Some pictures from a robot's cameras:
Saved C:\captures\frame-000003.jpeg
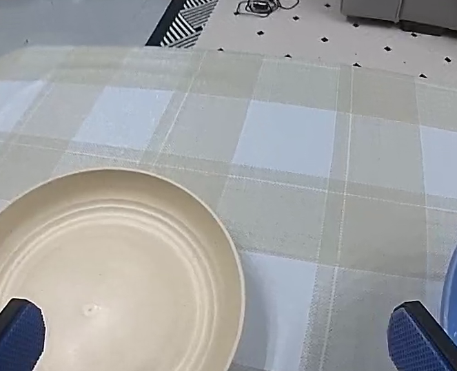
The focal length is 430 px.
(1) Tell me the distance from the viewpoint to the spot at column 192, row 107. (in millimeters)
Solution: Measured from the camera, the spot at column 192, row 107 is 404mm away.
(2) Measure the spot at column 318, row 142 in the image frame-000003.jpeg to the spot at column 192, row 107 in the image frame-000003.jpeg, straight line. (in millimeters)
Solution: A string stretched from the spot at column 318, row 142 in the image frame-000003.jpeg to the spot at column 192, row 107 in the image frame-000003.jpeg would measure 126mm.
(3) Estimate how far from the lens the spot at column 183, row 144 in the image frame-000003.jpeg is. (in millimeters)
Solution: The z-distance from the camera to the spot at column 183, row 144 in the image frame-000003.jpeg is 374mm.
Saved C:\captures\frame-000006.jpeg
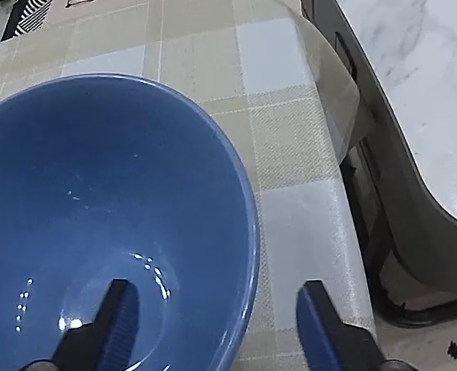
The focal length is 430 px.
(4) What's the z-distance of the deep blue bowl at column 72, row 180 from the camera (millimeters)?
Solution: In camera coordinates, the deep blue bowl at column 72, row 180 has a depth of 214mm.
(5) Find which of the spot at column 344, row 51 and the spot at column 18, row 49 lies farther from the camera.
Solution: Of the spot at column 344, row 51 and the spot at column 18, row 49, the one with the larger depth is the spot at column 344, row 51.
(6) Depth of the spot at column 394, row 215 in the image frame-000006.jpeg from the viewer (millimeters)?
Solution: The distance from the camera to the spot at column 394, row 215 in the image frame-000006.jpeg comes out to 446mm.
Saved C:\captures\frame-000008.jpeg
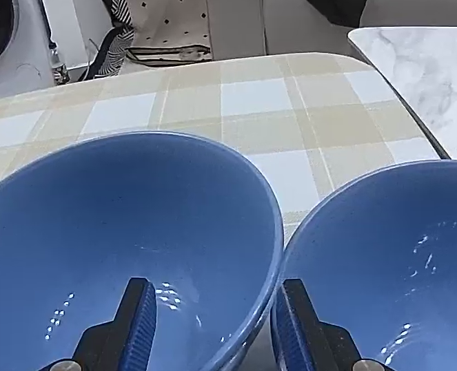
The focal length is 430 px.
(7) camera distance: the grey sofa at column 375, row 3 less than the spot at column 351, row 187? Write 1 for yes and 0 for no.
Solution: 0
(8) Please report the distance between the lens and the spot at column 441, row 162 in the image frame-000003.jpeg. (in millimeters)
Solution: Along the camera's viewing axis, the spot at column 441, row 162 in the image frame-000003.jpeg is 341mm out.
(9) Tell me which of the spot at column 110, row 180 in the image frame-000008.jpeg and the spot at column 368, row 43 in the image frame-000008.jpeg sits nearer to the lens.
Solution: Comparing the spot at column 110, row 180 in the image frame-000008.jpeg with the spot at column 368, row 43 in the image frame-000008.jpeg, the nearer to the camera is the spot at column 110, row 180 in the image frame-000008.jpeg.
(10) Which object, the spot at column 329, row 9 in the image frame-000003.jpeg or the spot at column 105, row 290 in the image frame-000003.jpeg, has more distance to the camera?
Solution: Looking at the spot at column 329, row 9 in the image frame-000003.jpeg and the spot at column 105, row 290 in the image frame-000003.jpeg, the one further back is the spot at column 329, row 9 in the image frame-000003.jpeg.
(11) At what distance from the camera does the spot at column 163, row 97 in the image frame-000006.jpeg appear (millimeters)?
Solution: The range from the camera to the spot at column 163, row 97 in the image frame-000006.jpeg is 177mm.
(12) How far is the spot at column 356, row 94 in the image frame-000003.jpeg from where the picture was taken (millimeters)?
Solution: Measured from the camera, the spot at column 356, row 94 in the image frame-000003.jpeg is 403mm away.
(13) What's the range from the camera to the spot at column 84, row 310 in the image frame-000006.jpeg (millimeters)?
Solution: The spot at column 84, row 310 in the image frame-000006.jpeg has a depth from the camera of 209mm.
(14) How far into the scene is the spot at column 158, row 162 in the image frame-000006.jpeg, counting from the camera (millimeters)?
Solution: The distance from the camera to the spot at column 158, row 162 in the image frame-000006.jpeg is 193mm.
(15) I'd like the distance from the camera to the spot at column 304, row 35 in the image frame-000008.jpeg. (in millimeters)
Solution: The scene depth at the spot at column 304, row 35 in the image frame-000008.jpeg is 1511mm.
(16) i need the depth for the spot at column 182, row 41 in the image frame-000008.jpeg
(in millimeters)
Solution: The distance from the camera to the spot at column 182, row 41 in the image frame-000008.jpeg comes out to 2094mm.
